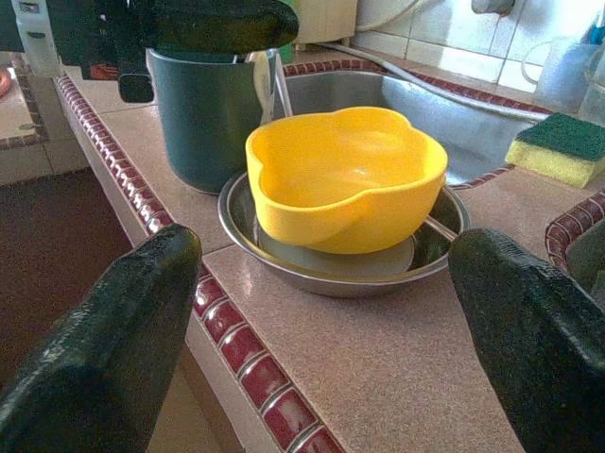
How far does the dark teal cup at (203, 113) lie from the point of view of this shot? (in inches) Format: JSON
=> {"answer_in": 9.3}
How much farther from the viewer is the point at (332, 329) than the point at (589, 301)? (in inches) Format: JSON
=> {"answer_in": 4.8}
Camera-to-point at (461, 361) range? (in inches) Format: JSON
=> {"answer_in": 6.7}
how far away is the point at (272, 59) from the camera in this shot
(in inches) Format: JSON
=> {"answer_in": 9.5}
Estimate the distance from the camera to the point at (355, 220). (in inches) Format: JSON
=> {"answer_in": 6.4}
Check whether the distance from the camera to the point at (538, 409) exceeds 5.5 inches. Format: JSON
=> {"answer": false}
